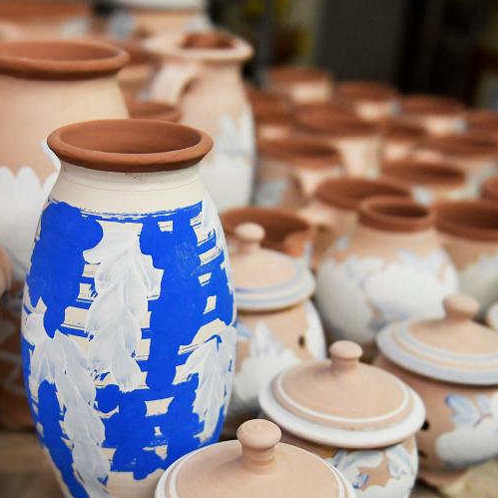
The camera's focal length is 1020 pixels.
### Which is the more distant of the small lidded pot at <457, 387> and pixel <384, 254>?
pixel <384, 254>

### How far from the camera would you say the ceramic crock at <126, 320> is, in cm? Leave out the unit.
59.4

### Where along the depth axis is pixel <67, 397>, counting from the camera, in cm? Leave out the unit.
62.1

